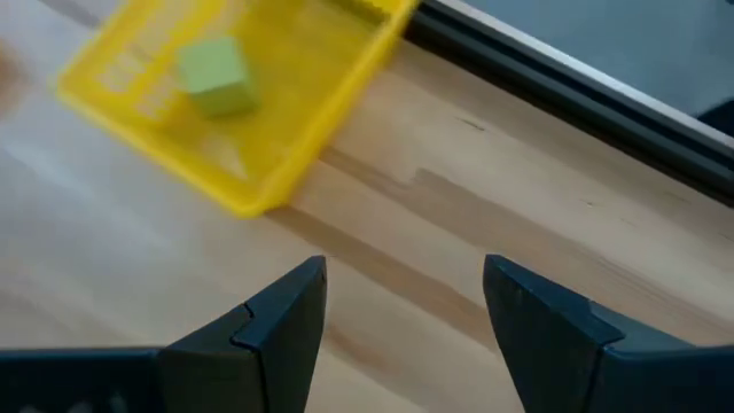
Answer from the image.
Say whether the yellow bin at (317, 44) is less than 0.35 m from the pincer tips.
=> Yes.
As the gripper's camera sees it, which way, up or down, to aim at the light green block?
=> Go up.
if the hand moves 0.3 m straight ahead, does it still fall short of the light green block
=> No.
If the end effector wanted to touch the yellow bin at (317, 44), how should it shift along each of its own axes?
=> The gripper should go 0.047 m to the left, 0.070 m up and 0.160 m forward.
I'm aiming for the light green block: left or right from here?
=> Looks like left.
